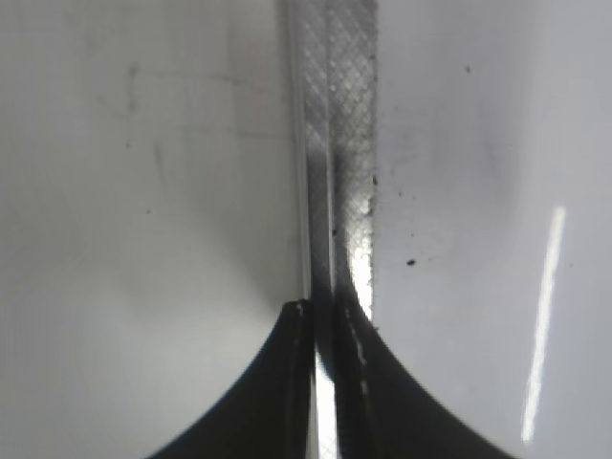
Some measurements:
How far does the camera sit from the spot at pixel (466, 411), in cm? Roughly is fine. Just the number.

15

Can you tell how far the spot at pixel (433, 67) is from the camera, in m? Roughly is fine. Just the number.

0.10

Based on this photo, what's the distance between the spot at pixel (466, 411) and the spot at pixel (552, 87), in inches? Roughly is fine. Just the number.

4

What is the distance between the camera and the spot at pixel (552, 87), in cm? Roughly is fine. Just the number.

12

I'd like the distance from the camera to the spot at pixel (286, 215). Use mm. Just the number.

112

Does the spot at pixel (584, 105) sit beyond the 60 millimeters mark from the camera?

Yep.

